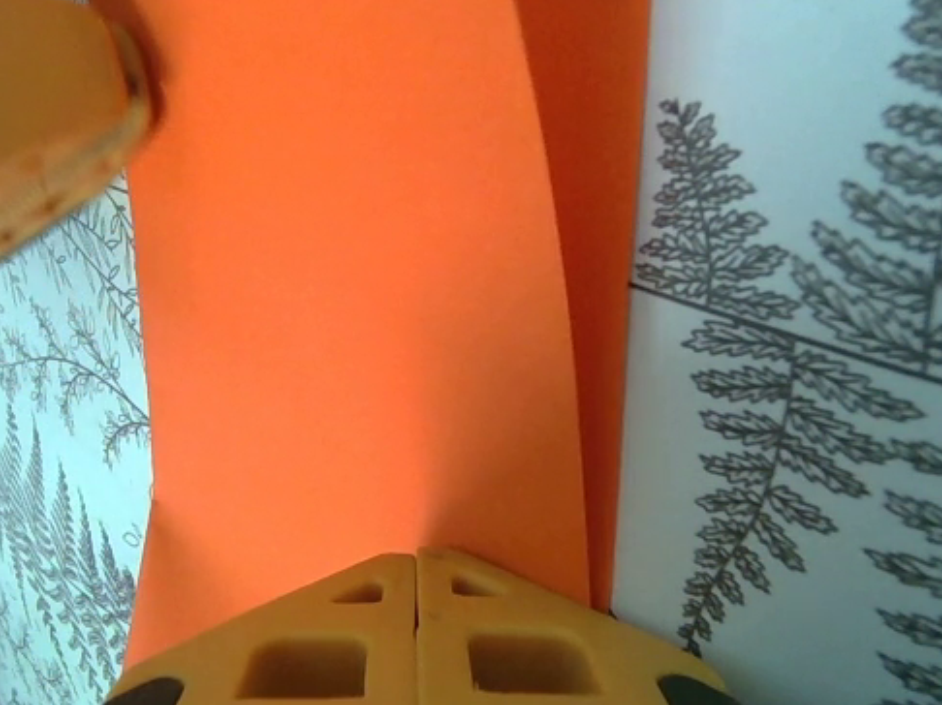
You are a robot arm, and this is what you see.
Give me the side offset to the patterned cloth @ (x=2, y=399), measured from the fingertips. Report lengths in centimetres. About 12.6 centimetres to the left, I think.
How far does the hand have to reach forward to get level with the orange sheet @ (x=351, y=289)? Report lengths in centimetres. Around 1.4 centimetres to go.
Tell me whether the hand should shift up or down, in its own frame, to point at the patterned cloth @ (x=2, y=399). The gripper should go down.
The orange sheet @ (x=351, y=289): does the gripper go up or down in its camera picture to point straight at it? Looks like up.
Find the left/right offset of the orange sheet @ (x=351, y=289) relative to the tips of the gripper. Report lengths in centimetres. 0.8 centimetres to the left, roughly.
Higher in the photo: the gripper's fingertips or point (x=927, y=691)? The gripper's fingertips are higher in the photo.
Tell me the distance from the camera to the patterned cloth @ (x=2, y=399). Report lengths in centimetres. About 23.0 centimetres from the camera.
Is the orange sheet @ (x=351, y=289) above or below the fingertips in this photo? The orange sheet @ (x=351, y=289) appears above the fingertips in the photo.
